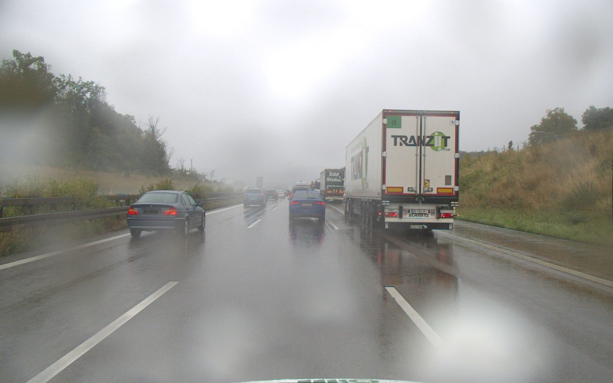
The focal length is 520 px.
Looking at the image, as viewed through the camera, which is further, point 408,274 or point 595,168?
point 595,168

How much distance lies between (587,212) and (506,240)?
8.05 meters

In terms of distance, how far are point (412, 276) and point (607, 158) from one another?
1534cm

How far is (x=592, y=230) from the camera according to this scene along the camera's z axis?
1700cm

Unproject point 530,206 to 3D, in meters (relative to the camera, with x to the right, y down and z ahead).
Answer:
(12.01, 0.94, 28.33)

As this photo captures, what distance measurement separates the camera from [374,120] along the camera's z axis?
19246mm

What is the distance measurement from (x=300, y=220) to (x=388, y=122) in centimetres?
845

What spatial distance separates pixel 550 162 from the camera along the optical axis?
31530mm

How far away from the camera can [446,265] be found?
10454 mm

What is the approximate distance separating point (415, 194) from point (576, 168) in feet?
54.6

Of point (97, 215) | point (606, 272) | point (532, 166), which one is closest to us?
point (606, 272)

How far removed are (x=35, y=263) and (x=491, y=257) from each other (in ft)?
42.6

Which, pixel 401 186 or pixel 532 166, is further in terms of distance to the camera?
pixel 532 166

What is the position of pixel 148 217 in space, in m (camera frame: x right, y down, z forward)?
(-4.75, 0.80, 15.04)

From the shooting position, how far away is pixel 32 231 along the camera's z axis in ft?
43.3

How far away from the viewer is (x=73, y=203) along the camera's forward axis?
1622 cm

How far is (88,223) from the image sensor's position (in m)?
16.2

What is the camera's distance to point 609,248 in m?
14.9

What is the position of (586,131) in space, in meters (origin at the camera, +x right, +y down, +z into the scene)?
(17.65, -3.49, 33.15)

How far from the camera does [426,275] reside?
55.6 feet

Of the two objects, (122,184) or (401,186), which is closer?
(122,184)

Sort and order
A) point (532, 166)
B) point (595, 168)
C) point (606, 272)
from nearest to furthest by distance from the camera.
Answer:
point (606, 272) < point (595, 168) < point (532, 166)

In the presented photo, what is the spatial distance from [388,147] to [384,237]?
2.83 metres
